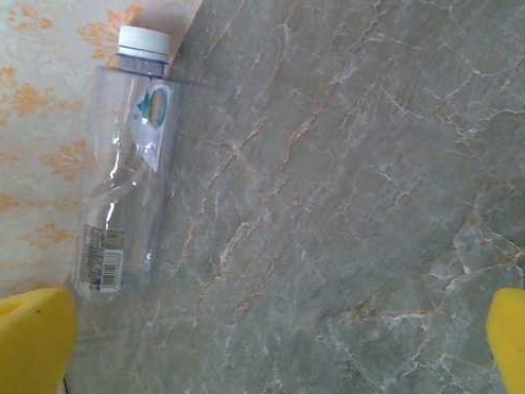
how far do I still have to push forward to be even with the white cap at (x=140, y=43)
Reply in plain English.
The forward distance from the fingertips along the gripper's pointing direction to the white cap at (x=140, y=43) is 7.6 inches.
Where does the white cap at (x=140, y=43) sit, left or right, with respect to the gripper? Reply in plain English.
To center on the white cap at (x=140, y=43), the arm must translate left.
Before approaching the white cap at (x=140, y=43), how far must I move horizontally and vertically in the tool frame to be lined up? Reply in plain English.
Aligning the claw with the white cap at (x=140, y=43) in the tool frame takes 3.4 inches left and 0.8 inches up.
